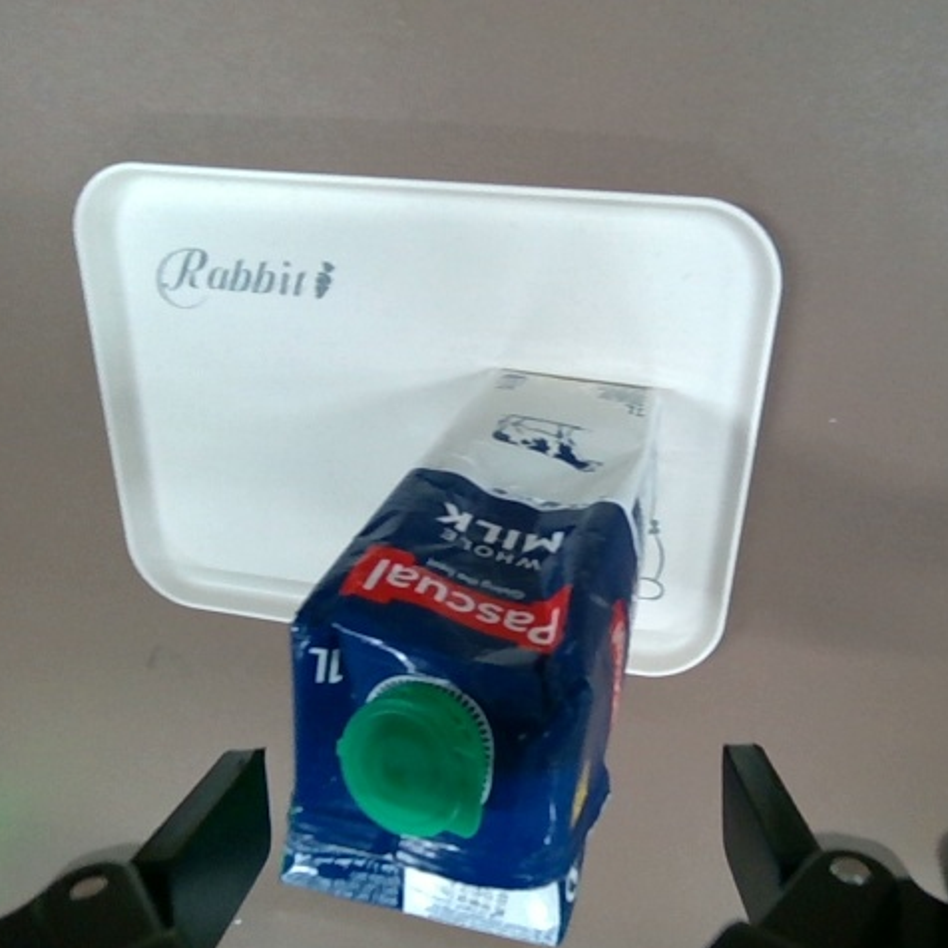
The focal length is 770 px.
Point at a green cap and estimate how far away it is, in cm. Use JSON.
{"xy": [415, 753], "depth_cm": 16.2}
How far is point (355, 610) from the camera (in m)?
0.177
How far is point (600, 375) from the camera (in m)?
0.332
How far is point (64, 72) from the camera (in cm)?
32.6
